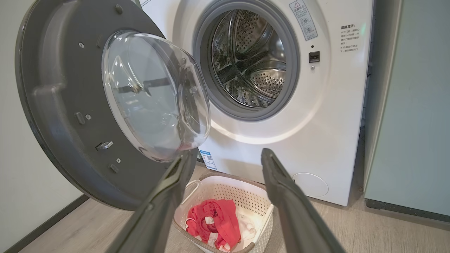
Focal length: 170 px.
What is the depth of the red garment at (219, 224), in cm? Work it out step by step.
Physical span ≈ 16.0 cm
Endpoints: (186, 224), (238, 224)
Span in the image = 238 - 186 = 52 px
Distance from the camera = focal length * physical span / span in the image = 170 * 16.0 / 52 = 52.3 cm
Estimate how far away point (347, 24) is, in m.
0.294
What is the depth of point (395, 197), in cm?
42.2
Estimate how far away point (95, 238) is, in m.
0.686
